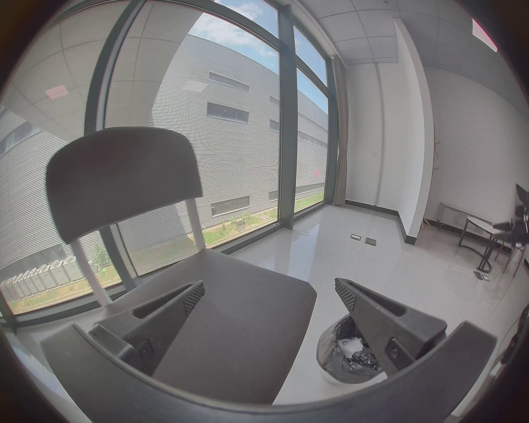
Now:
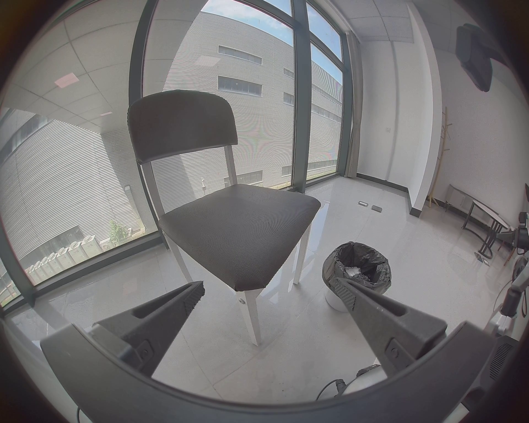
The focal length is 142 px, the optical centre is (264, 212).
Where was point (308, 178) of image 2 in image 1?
[296, 210]
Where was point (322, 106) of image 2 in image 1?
[307, 132]
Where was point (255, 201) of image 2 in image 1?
[222, 299]
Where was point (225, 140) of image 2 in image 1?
[187, 193]
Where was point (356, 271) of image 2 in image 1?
[357, 344]
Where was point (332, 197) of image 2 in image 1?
[321, 230]
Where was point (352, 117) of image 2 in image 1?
[339, 143]
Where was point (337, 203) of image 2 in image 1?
[328, 239]
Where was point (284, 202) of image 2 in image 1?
[263, 301]
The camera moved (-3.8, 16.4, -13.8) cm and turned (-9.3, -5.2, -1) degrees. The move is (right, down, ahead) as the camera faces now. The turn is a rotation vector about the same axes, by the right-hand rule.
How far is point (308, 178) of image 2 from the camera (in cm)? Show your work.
Match in image 1: (296, 210)
Lens distortion: small
Without the rotation = (296, 210) rotated by (9.3, 5.2, 1) degrees = (311, 187)
Shift in y = 187 - 178 = 9 px, too small to triangulate
Depth ~ 197.4 cm
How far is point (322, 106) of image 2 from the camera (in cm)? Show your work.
Match in image 1: (307, 132)
Lens distortion: too large to triangulate
Depth ~ 165.1 cm
